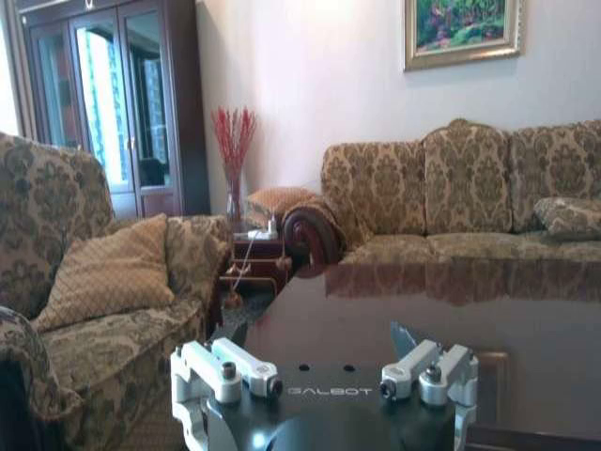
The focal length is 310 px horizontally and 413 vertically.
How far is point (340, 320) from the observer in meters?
0.80

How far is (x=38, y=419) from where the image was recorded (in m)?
0.65

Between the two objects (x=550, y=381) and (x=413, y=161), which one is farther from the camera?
(x=413, y=161)

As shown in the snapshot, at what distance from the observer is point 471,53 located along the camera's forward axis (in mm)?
2307

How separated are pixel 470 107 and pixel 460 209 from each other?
0.69 meters

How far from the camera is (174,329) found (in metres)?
1.03

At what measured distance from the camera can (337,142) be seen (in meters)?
2.61

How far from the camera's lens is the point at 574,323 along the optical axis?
0.70m

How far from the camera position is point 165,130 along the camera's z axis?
101.78 inches

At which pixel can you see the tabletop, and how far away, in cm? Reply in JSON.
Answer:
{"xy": [432, 318], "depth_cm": 78.4}

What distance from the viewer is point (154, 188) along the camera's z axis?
8.708 ft

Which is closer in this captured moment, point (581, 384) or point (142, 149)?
point (581, 384)

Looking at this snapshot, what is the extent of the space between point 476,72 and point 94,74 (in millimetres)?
3200

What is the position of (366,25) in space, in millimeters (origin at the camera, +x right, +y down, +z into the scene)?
(511, -1228, 2465)

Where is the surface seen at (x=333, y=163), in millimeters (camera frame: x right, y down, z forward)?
(231, -369, 2338)

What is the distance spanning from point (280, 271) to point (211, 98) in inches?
63.41

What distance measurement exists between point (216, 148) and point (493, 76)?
7.755ft

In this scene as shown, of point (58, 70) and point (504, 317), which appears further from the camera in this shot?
point (58, 70)

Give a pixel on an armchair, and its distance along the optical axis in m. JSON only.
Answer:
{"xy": [113, 350], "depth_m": 0.848}
